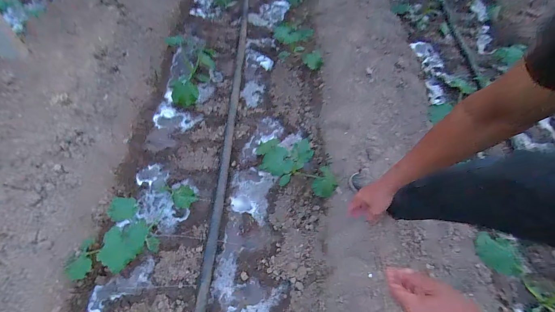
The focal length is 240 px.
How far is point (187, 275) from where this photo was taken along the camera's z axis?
88.9 centimetres

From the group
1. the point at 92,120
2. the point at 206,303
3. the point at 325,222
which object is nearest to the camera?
the point at 206,303

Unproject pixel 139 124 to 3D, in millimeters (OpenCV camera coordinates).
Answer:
(-676, -153, 1177)

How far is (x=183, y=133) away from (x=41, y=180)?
22.69 inches

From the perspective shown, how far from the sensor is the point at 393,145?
1201mm

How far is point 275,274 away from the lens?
36.12 inches

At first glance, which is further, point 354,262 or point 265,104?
point 265,104

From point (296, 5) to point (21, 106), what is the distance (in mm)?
1807

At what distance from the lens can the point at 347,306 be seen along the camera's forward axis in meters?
0.82

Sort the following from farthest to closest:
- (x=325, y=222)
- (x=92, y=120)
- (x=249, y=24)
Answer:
(x=249, y=24)
(x=92, y=120)
(x=325, y=222)

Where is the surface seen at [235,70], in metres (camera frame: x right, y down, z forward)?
(-0.258, -0.529, 1.480)

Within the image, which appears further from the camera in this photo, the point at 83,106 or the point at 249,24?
the point at 249,24

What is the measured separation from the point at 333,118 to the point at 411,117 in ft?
1.41

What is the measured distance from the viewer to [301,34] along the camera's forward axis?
1.59 m

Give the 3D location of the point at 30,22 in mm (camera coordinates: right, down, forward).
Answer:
(-1500, -812, 1460)

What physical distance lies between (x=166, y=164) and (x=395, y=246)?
41.04 inches

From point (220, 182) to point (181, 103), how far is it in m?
0.51

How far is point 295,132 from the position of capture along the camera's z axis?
1240mm

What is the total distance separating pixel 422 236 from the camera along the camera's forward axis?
0.99 meters

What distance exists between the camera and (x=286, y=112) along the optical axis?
130.5 centimetres

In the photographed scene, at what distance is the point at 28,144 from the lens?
1.06 meters

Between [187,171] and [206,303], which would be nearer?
[206,303]

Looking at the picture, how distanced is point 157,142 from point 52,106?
519 mm
